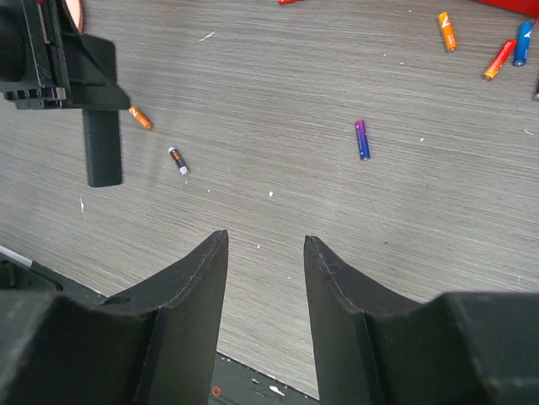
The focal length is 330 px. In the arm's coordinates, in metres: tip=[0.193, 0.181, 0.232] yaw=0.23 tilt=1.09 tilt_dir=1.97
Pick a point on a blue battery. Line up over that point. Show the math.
Blue battery: at (525, 33)
Going straight down, the gripper lands at: (332, 256)
Offset right in the picture: about 0.198 m
Offset up in the picture: about 0.214 m
Picture right, in the arm's axes = (cos(yaw), sin(yaw)) = (cos(0.23), sin(0.23)) = (0.974, 0.228)
Picture up, in the arm's axes = (-sin(yaw), cos(yaw)) = (-0.228, 0.974)
Move = offset right * picture right + offset up * picture up = 0.198 * (0.974, 0.228) + 0.214 * (-0.228, 0.974) = (0.144, 0.254) m
Goal = tip + move = (0.193, 0.181) + (0.144, 0.254) = (0.337, 0.435) m
Length of the move = sqrt(0.144^2 + 0.254^2) = 0.292 m
Lined up before moving (within 0.02 m)? 0.292 >= 0.02, so no
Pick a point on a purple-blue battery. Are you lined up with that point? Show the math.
Purple-blue battery: at (360, 126)
Going straight down, the gripper lands at: (332, 256)
Offset right in the picture: about 0.036 m
Offset up in the picture: about 0.138 m
Picture right, in the arm's axes = (cos(yaw), sin(yaw)) = (cos(0.23), sin(0.23)) = (0.974, 0.228)
Picture up, in the arm's axes = (-sin(yaw), cos(yaw)) = (-0.228, 0.974)
Move = offset right * picture right + offset up * picture up = 0.036 * (0.974, 0.228) + 0.138 * (-0.228, 0.974) = (0.004, 0.143) m
Goal = tip + move = (0.193, 0.181) + (0.004, 0.143) = (0.197, 0.324) m
Length of the move = sqrt(0.004^2 + 0.143^2) = 0.143 m
Lined up (within 0.02 m)? 0.143 >= 0.02, so no
